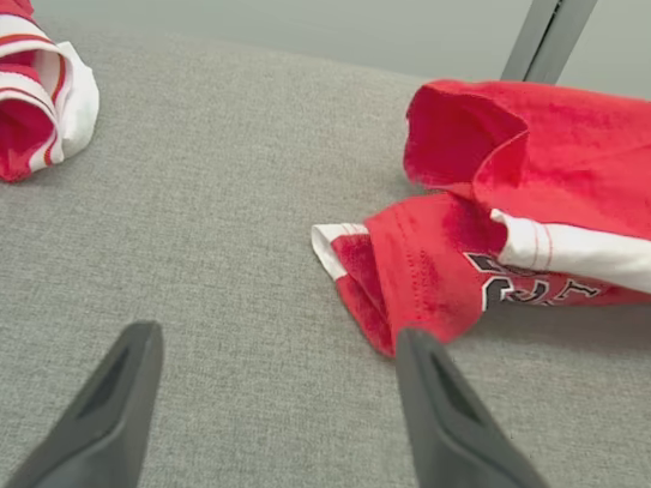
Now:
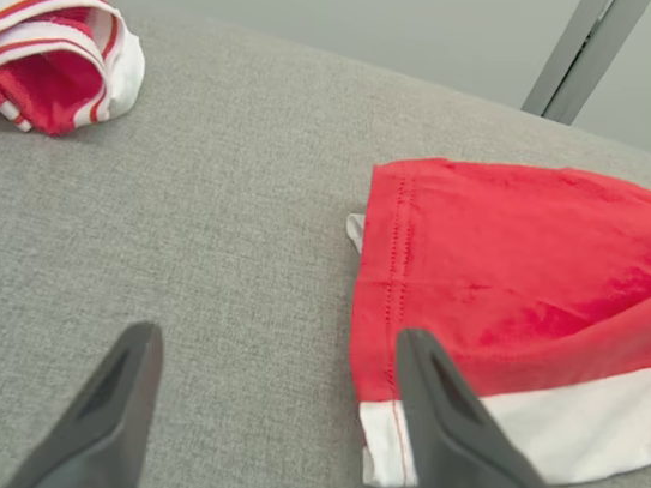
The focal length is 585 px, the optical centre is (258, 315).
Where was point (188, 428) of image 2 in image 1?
[161, 470]
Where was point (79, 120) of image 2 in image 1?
[35, 164]
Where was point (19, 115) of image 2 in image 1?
out of view
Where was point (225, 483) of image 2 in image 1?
out of view
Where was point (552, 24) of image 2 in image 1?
out of view
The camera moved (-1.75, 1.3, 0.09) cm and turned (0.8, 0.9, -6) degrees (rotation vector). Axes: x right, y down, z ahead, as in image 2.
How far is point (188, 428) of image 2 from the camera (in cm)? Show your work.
Same point in image 1: (161, 470)
Lens distortion: small
Without the rotation = (161, 470) rotated by (-0.8, -0.9, 6) degrees = (135, 468)
Parallax in x = 135 - 188 = -53 px
Pixels from centre = 135 - 258 = -123 px
Depth = (focal length * move right - pixels from centre * move ahead) / parallax = (585 * (-1.75) - (-123) * 0.09) / (-53) = (-1023.75 - (-11.07)) / (-53) = -1012.68 / (-53) = 19.1 cm
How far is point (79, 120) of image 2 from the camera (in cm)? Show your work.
Same point in image 1: (35, 164)
Lens distortion: small
Without the rotation = (35, 164) rotated by (-0.8, -0.9, 6) degrees = (42, 149)
Parallax in x = 42 - 79 = -37 px
Pixels from centre = 42 - 258 = -216 px
Depth = (focal length * move right - pixels from centre * move ahead) / parallax = (585 * (-1.75) - (-216) * 0.09) / (-37) = (-1023.75 - (-19.44)) / (-37) = -1004.31 / (-37) = 27.1 cm
